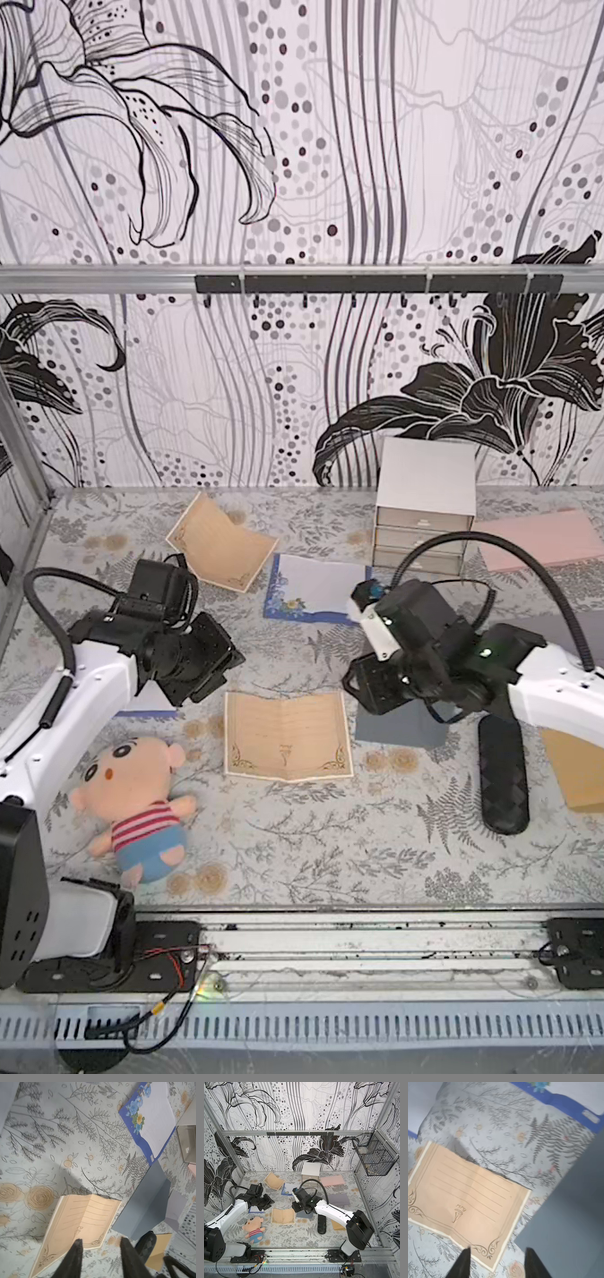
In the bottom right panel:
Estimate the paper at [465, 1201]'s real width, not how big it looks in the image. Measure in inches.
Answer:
5.0 in
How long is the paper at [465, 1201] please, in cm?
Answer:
18.1 cm
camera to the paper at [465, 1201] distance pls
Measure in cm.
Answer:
25.1 cm
